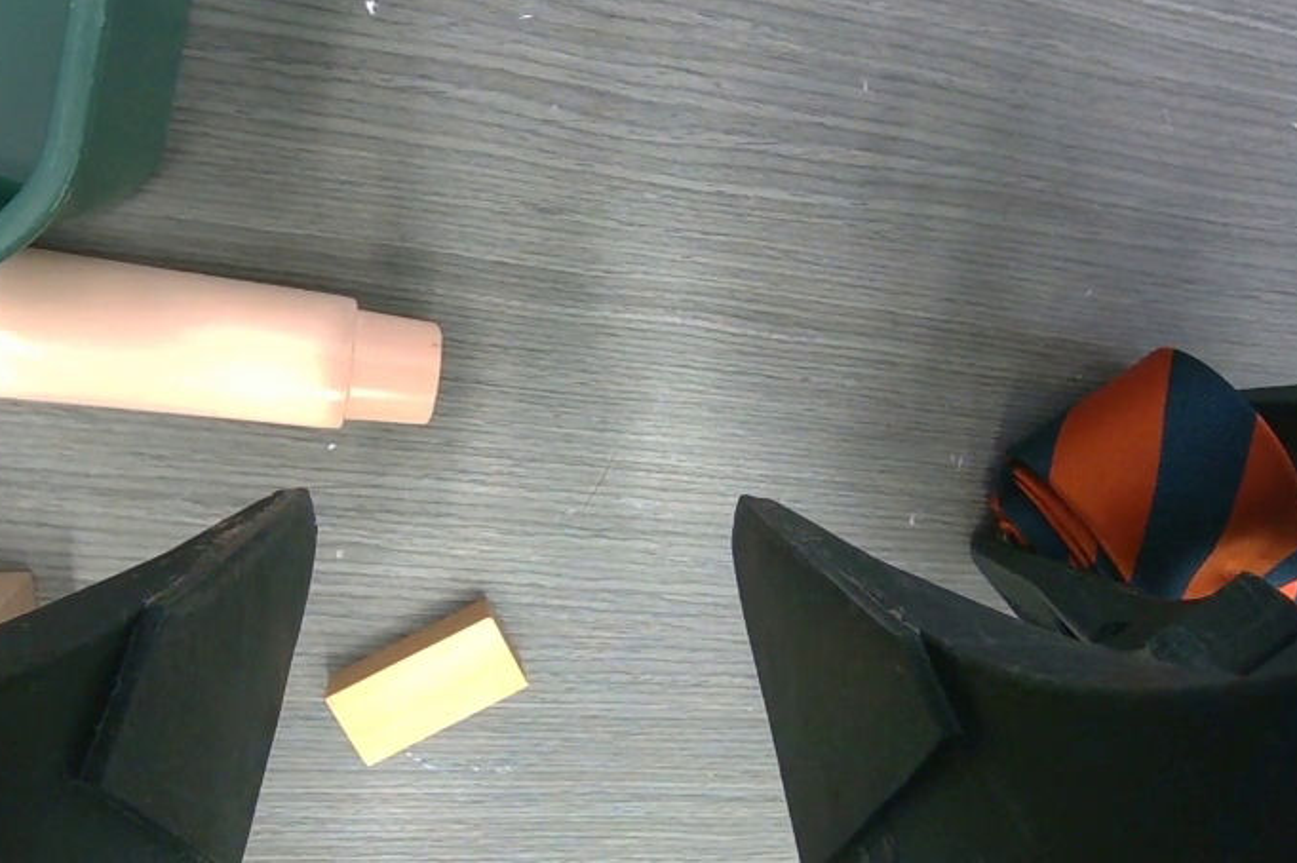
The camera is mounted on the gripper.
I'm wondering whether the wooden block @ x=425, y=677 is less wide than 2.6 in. Yes
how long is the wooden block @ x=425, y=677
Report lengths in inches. Best guess, 2.0 in.
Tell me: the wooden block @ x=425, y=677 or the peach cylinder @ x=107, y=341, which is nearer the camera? The peach cylinder, it seems.
